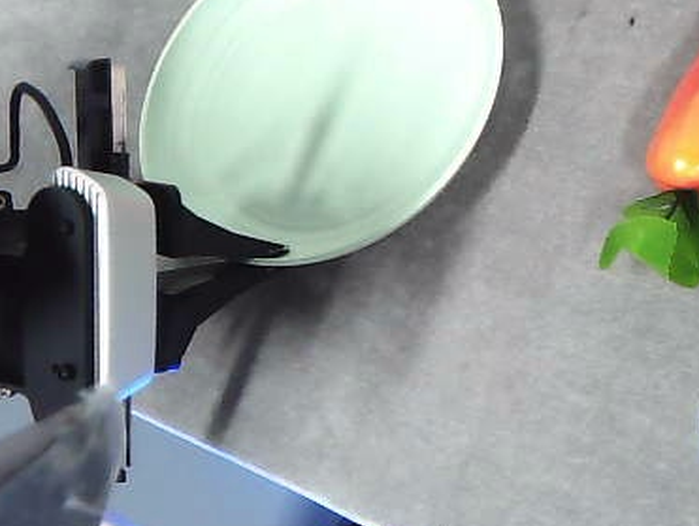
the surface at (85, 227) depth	28 cm
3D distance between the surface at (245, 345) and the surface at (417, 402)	10 cm
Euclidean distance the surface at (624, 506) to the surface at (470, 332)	10 cm
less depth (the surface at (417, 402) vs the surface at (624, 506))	The surface at (624, 506)
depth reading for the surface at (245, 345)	42 cm
